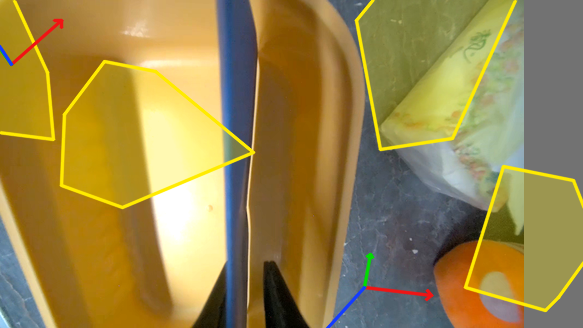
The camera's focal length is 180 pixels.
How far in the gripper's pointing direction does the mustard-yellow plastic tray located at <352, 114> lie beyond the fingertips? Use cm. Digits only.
2.0
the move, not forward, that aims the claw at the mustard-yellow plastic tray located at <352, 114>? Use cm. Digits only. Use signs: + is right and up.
4.3, 7.0
